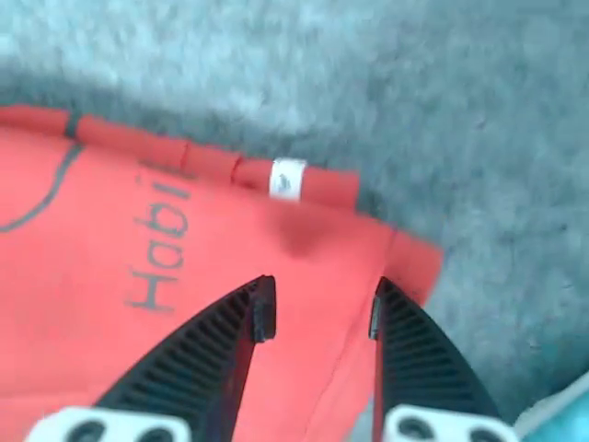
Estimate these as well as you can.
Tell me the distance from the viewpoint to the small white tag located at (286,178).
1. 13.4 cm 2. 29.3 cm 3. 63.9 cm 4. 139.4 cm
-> 1.
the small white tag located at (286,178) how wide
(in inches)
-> 0.4 in
